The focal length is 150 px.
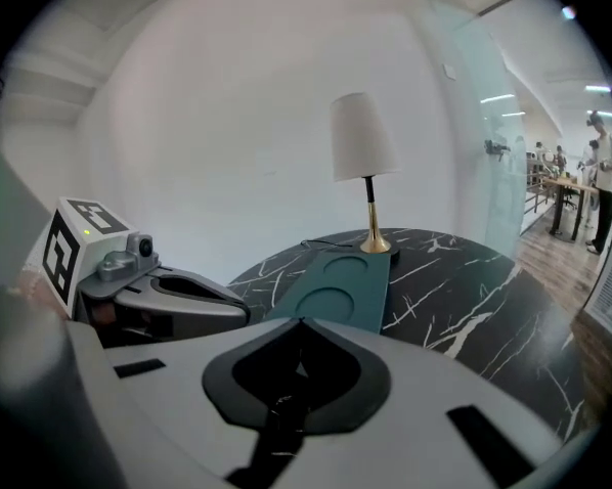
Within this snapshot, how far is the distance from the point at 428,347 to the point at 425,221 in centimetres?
67.9

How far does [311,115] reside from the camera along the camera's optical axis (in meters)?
0.461

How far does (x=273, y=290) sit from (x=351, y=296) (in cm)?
23.5

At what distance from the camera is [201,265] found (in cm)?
63.0

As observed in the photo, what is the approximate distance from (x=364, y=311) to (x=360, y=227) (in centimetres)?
49.6

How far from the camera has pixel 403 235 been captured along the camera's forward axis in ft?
1.505

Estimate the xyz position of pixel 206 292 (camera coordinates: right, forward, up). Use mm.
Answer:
(-97, 132, -46)

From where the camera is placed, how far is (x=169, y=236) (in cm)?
57.3

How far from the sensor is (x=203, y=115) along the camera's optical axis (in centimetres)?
42.0

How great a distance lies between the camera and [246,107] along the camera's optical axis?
0.432 meters

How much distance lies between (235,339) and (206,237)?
656 millimetres

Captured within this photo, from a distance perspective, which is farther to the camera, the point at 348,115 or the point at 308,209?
the point at 308,209

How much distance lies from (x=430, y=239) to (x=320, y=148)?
1.567 feet

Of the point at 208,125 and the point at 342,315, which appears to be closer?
the point at 342,315

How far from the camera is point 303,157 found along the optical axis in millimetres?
516

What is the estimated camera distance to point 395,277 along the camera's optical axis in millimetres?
302

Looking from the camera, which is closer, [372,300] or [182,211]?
[372,300]

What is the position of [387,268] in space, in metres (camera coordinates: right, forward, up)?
(0.133, 0.234, -0.039)

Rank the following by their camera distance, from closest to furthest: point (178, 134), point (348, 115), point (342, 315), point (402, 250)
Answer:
1. point (342, 315)
2. point (348, 115)
3. point (402, 250)
4. point (178, 134)

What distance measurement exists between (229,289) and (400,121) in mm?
895

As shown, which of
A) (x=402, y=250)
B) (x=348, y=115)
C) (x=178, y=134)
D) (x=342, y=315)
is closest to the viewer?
(x=342, y=315)

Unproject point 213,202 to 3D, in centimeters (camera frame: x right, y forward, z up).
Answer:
(-36.5, 54.4, 16.8)

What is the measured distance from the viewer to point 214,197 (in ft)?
1.771
